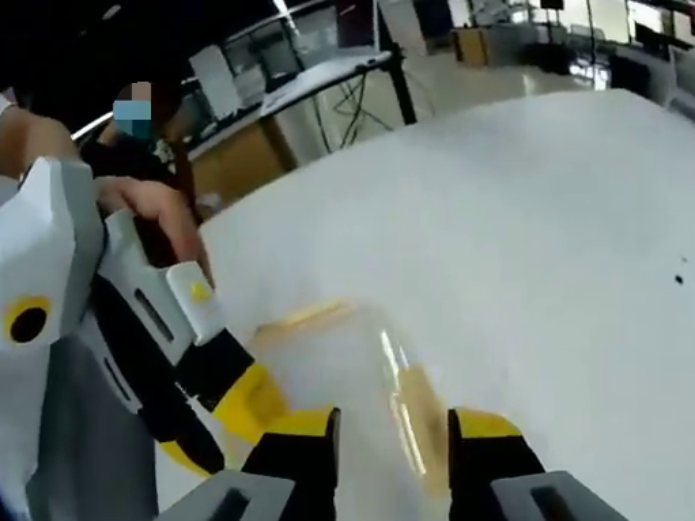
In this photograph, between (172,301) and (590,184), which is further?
(590,184)

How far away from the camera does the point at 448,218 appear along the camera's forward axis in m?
0.291

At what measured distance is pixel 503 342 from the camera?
7.12 inches

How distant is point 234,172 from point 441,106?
7.009ft

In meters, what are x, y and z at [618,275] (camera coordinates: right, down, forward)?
(0.230, 0.007, 0.166)

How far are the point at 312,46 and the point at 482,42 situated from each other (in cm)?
293.5

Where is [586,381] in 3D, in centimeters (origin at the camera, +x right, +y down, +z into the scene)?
(16.0, 8.1, 13.2)

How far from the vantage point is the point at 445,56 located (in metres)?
4.410

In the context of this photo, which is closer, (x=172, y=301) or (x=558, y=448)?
(x=172, y=301)

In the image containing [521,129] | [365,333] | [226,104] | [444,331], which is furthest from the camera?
[226,104]

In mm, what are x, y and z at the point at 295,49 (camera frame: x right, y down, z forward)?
(-1088, -3854, 4193)

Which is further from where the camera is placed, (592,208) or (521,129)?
(521,129)

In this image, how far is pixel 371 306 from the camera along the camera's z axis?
250 millimetres

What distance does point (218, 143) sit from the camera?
1.577 meters

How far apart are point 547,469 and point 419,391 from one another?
107mm

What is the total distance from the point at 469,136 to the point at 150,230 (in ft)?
1.477

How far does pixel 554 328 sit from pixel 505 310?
0.139 feet

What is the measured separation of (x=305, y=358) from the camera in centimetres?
24.0

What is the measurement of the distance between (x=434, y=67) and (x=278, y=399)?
5.271 m

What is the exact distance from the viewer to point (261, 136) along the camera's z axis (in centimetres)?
163.1

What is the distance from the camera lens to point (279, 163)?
176.9cm

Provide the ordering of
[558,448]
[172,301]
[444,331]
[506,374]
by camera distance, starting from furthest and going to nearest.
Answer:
[444,331], [506,374], [558,448], [172,301]

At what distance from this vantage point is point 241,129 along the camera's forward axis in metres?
1.571
